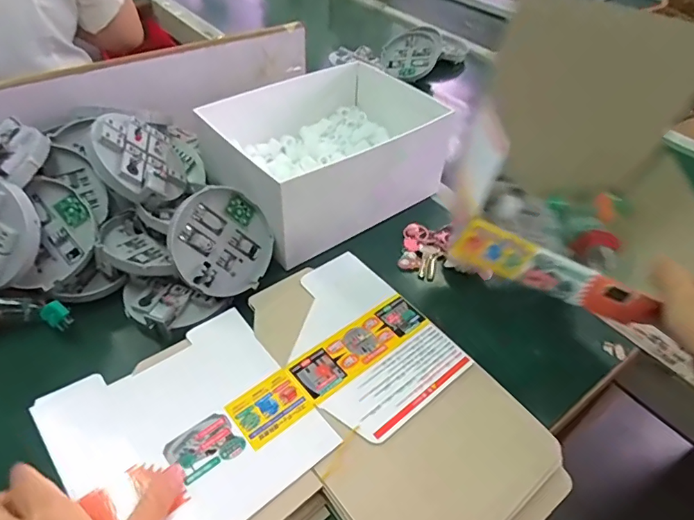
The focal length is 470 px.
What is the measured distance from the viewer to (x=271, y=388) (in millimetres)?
387

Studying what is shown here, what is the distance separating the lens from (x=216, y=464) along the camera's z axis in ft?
1.123

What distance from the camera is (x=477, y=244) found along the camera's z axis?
1.292ft

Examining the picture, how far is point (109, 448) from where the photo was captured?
34.3 centimetres

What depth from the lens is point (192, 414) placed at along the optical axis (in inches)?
14.50

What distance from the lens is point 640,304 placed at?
15.53 inches

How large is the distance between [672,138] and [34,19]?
102.8 centimetres

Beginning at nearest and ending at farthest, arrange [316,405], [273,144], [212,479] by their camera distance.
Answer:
[212,479], [316,405], [273,144]

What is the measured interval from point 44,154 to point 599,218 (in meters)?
0.549

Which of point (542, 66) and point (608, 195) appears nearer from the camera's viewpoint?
point (608, 195)

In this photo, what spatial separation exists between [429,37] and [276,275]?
614mm

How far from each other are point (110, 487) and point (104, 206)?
0.285 metres

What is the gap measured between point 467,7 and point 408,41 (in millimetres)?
435

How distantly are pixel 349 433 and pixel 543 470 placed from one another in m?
0.160

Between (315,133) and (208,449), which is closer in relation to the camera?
(208,449)

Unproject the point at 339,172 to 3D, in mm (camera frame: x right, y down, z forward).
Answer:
(-11, -122, 656)

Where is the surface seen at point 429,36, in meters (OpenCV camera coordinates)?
(0.155, -0.418, 0.884)

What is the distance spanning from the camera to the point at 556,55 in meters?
0.513

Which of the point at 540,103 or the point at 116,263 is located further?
the point at 540,103

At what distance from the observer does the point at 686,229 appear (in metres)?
0.396

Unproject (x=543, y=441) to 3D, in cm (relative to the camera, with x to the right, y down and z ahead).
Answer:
(16.0, 14.8, 38.5)

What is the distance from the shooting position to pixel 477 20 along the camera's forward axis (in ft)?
3.699

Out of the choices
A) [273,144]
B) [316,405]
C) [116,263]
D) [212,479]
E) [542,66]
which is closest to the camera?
[212,479]
